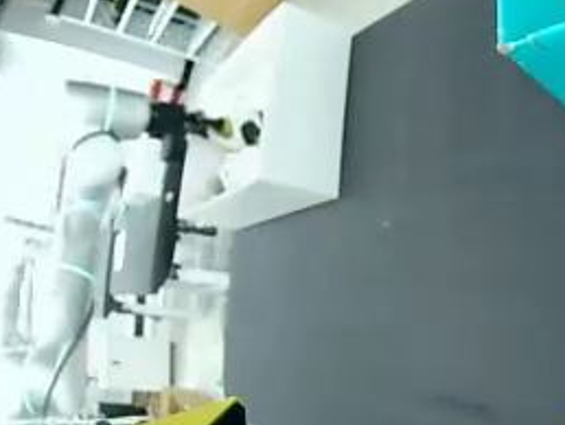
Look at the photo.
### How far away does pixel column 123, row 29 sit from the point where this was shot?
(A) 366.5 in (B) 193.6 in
(B)

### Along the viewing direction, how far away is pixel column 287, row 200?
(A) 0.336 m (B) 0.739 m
(B)

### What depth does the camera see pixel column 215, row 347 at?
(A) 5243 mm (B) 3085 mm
(B)

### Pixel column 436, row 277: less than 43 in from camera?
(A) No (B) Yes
(B)

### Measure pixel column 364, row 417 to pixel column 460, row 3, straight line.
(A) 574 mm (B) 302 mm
(A)

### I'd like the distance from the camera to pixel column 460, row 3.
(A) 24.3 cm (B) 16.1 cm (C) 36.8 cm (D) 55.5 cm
(D)

